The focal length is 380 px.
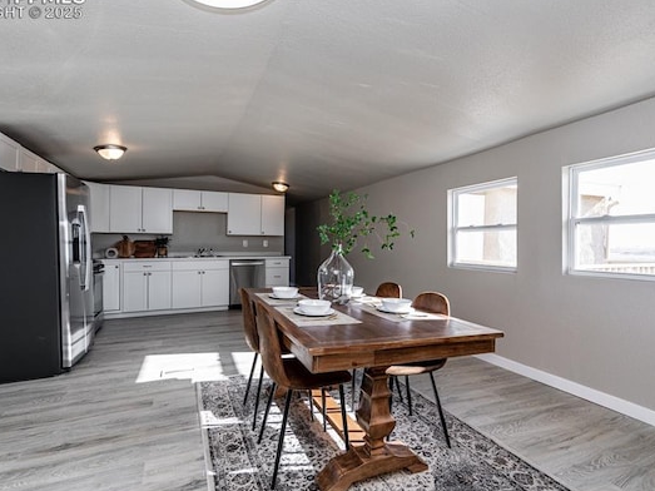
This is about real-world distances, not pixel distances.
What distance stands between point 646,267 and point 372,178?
136 inches

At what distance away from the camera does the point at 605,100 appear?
8.27 feet

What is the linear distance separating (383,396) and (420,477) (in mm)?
431

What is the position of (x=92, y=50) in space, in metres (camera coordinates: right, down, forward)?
(-1.30, -1.07, 2.16)

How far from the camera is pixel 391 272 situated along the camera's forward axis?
209 inches

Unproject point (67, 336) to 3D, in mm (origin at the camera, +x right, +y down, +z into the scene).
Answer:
(-2247, 787, 3260)

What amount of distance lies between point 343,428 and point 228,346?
2519mm

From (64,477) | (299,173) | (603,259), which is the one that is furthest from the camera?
(299,173)

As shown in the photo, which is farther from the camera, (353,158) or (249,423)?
(353,158)

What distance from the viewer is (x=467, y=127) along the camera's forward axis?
3.20m

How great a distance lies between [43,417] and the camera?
246 centimetres

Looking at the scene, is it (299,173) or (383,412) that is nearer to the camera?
(383,412)

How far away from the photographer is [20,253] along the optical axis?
3.08 metres

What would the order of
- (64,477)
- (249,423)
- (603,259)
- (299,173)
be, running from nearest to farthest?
(64,477)
(249,423)
(603,259)
(299,173)

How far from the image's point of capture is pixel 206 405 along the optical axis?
2.67 metres

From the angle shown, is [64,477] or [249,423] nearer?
[64,477]

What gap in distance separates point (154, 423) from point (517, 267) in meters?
3.15

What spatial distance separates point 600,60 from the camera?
206cm

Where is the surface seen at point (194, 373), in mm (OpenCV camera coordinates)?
(-1173, 1139, 3322)

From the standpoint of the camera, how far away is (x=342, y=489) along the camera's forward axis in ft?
5.56

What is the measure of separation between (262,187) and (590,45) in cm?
600

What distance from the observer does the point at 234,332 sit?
16.1 feet

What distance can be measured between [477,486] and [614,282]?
1.82 meters
